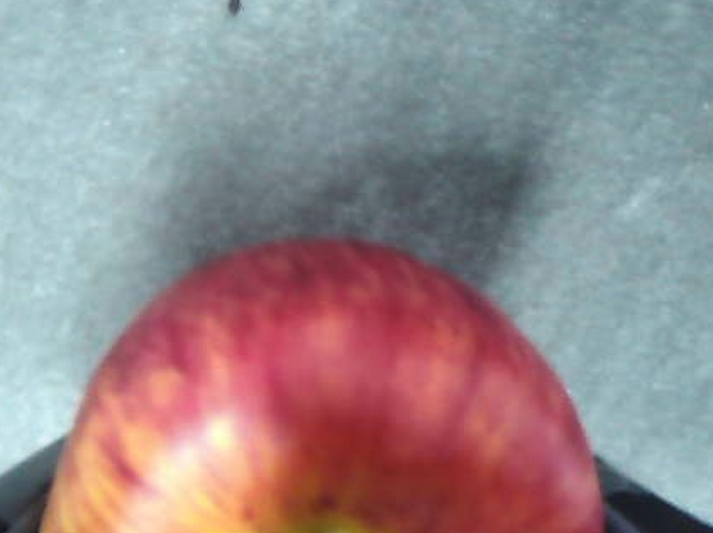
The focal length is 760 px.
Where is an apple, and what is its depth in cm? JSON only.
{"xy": [319, 442], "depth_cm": 7.7}
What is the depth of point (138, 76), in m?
0.142
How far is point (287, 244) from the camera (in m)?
0.093
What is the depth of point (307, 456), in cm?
7.7
